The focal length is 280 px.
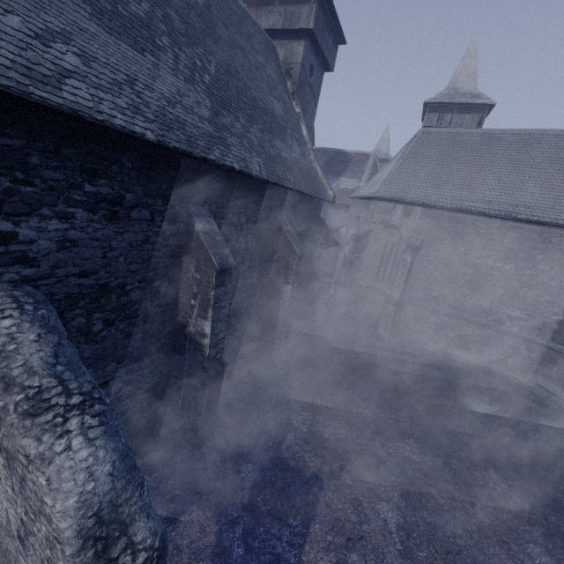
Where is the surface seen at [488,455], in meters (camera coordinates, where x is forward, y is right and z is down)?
(8.90, 6.52, 5.46)

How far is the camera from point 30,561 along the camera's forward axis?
317cm

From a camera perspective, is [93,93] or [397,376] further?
[397,376]

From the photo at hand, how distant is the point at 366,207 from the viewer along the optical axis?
17031mm

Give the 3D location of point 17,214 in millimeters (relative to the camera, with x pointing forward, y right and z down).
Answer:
(3568, -3351, -853)

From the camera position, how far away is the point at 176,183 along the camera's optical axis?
223 inches

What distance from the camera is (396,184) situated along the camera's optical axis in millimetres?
16188

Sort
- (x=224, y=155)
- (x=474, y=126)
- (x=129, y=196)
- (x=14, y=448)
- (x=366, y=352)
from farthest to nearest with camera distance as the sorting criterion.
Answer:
(x=474, y=126) > (x=366, y=352) > (x=224, y=155) > (x=129, y=196) > (x=14, y=448)

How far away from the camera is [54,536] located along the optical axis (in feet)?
8.56

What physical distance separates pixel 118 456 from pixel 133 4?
7.58 metres

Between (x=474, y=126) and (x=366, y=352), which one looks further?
(x=474, y=126)

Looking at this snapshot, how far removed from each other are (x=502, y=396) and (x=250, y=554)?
1273 centimetres

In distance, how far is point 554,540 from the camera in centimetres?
662

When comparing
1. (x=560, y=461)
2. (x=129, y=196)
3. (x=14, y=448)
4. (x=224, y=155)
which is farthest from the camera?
(x=560, y=461)

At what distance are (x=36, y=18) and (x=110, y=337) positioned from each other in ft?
15.4

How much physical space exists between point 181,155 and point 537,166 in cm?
1671

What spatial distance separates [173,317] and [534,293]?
15372 millimetres

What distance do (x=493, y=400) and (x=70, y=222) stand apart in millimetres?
15716

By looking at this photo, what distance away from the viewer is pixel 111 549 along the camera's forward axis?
2.76 m

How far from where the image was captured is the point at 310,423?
880 centimetres

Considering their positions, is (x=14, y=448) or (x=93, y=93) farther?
(x=93, y=93)

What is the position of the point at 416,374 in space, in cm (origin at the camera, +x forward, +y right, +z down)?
(1306, 623, 427)

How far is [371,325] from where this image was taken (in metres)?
17.1
